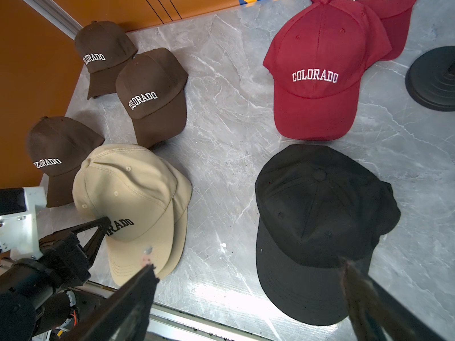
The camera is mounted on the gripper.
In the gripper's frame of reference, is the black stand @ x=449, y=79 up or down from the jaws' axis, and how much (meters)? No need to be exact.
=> The TCP, moving up or down in the end effector's frame to center on the black stand @ x=449, y=79, needs to go 0.07 meters up.
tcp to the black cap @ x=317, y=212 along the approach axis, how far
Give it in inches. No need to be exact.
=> The gripper's remaining advance to be level with the black cap @ x=317, y=212 is 5 inches.
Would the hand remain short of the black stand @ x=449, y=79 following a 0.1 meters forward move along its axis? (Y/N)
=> Y
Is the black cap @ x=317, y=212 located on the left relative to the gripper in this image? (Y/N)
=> N
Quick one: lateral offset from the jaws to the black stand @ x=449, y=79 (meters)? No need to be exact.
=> Compared with the fingertips, the black stand @ x=449, y=79 sits off to the side by 0.33 meters to the right.
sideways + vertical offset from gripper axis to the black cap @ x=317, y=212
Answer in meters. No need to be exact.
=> The in-plane displacement from the gripper axis to the black cap @ x=317, y=212 amounts to 0.09 meters to the right and 0.07 meters down.
